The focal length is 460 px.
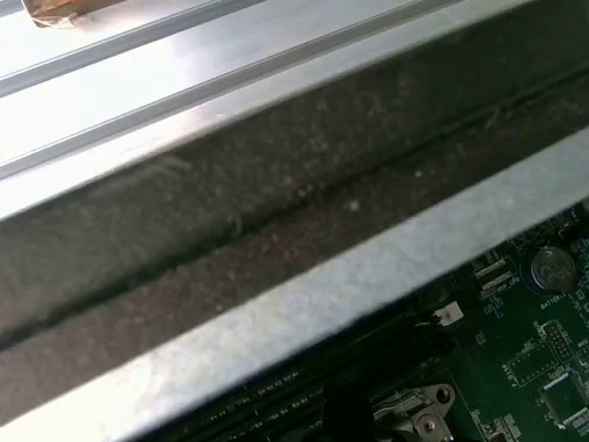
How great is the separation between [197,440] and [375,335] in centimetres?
7.6

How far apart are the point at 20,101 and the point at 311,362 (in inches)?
6.92

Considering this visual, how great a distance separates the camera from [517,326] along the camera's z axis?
0.606ft

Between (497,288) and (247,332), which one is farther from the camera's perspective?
(497,288)

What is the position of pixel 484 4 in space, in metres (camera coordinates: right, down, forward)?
(0.103, -0.117, 0.242)

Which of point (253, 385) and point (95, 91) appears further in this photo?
point (95, 91)

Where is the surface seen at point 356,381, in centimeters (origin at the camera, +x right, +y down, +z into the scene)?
(2.4, 6.2, 17.7)

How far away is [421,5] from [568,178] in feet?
0.76

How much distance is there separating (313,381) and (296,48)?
0.514 ft

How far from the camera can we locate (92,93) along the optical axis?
21.8 cm

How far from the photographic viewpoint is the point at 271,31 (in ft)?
0.75

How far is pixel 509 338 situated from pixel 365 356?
0.201 feet

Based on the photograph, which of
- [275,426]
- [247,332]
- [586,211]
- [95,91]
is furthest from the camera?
[95,91]

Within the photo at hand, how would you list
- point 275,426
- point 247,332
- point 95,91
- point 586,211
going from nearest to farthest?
point 247,332
point 275,426
point 586,211
point 95,91

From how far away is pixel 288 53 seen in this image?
227 millimetres

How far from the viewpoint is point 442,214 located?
37 millimetres

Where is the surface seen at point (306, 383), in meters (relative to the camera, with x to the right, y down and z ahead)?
(0.005, 0.062, 0.174)

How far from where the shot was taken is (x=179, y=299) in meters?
0.04

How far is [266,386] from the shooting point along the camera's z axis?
0.567 ft

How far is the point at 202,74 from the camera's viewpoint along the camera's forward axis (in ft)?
0.73

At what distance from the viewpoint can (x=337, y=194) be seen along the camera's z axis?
0.122 ft

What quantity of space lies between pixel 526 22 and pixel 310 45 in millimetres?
201

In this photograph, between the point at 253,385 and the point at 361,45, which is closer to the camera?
the point at 253,385
